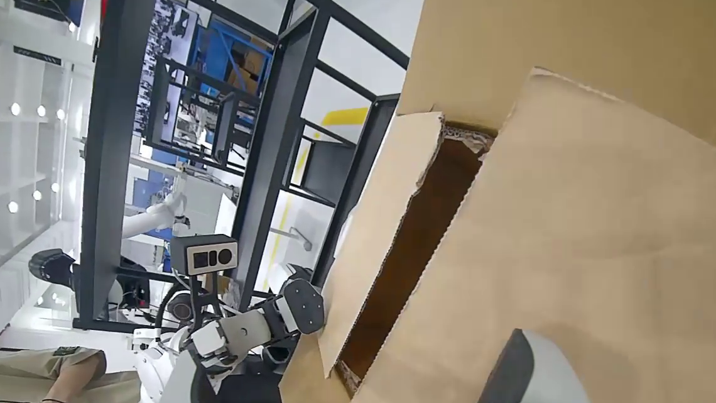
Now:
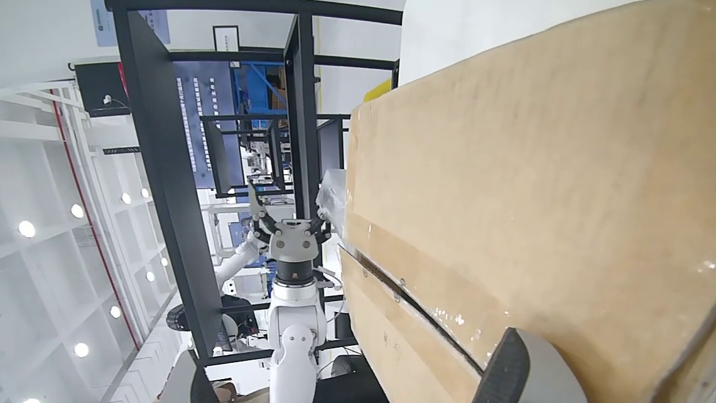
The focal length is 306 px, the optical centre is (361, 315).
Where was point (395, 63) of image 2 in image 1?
[377, 97]
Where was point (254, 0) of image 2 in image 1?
out of view
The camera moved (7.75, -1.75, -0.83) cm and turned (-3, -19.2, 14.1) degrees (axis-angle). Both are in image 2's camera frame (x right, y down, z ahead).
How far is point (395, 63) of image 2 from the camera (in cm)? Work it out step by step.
Match in image 1: (377, 97)
Lens distortion: too large to triangulate
Depth: about 110.1 cm
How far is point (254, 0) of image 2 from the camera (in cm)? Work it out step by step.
Match in image 1: out of view, so can't triangulate
Depth: about 52.9 cm
